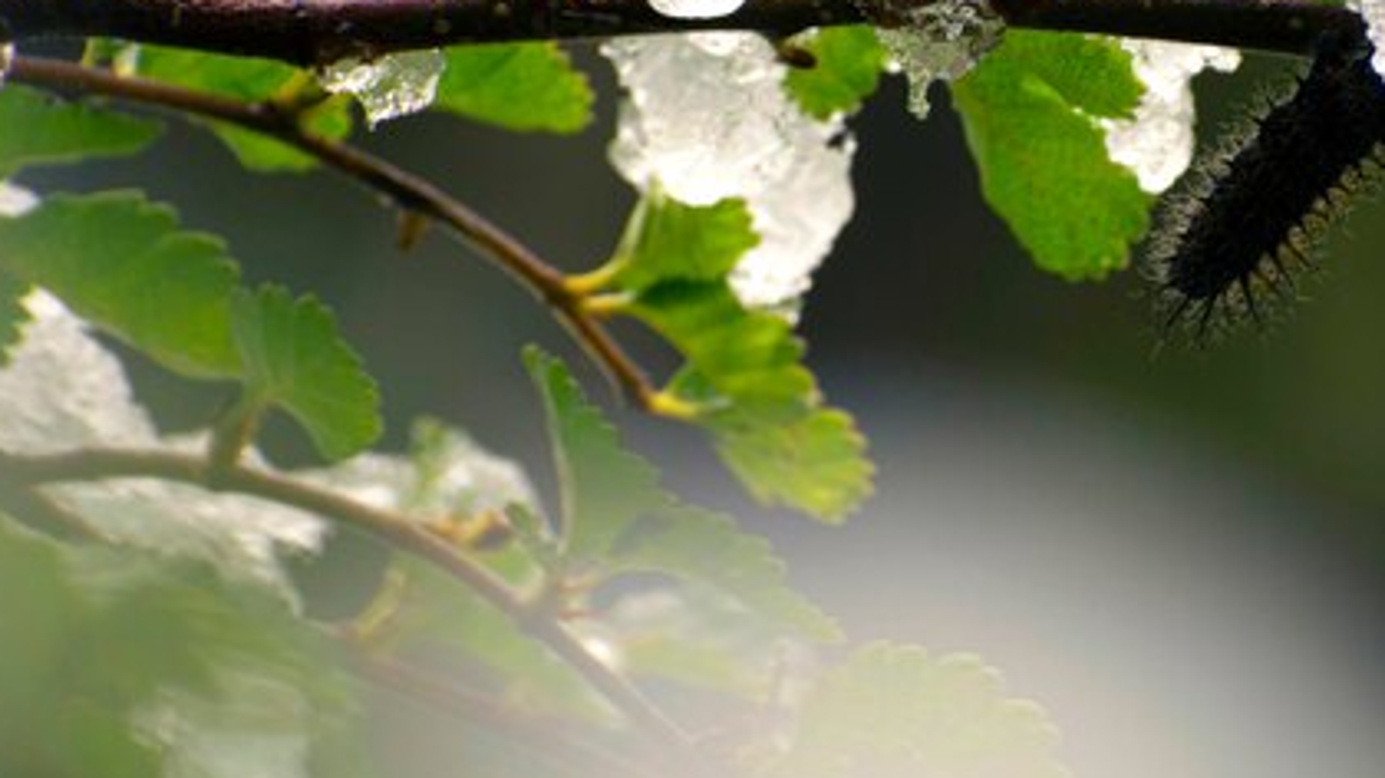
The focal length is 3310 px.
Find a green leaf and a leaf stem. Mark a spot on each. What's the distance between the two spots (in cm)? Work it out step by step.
Green leaf: pixel (110, 271), depth ~ 26.4 cm
Leaf stem: pixel (380, 182), depth ~ 25.3 cm
Offset in the image plane ~ 2.4 cm
Depth offset = 26.4 - 25.3 = 1.1 cm
Distance = sqrt(offset in the image plane**2 + depth offset**2) = sqrt(2.4**2 + 1.1**2) = 2.6 cm
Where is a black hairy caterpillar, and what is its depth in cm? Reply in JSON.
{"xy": [1376, 133], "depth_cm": 21.1}
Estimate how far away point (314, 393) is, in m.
0.265
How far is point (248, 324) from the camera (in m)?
0.263
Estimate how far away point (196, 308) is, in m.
0.268
